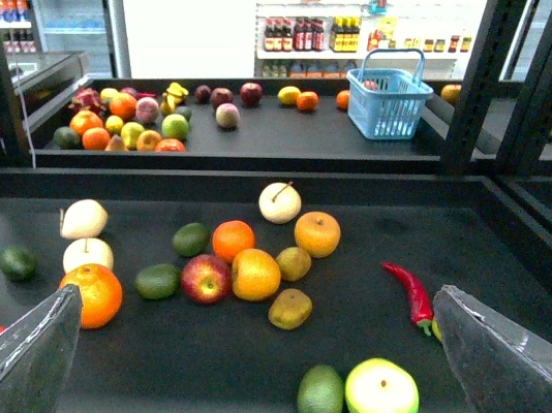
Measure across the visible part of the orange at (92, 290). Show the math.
Real size ≈ 9.5 cm
Edge pixels: (79, 266), (109, 320)
Size in pixels = sqrt((109 - 79)^2 + (320 - 266)^2) = 62 px
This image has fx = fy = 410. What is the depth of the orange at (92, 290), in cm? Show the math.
Depth = focal length * real size / size in pixels = 410 * 9.5 / 62 = 62.8 cm
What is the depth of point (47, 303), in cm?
8.9
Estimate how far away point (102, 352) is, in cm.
61.4
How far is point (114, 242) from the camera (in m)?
0.863
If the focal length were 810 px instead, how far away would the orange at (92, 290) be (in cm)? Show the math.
Depth = focal length * real size / size in pixels = 810 * 9.5 / 62 = 124.1 cm
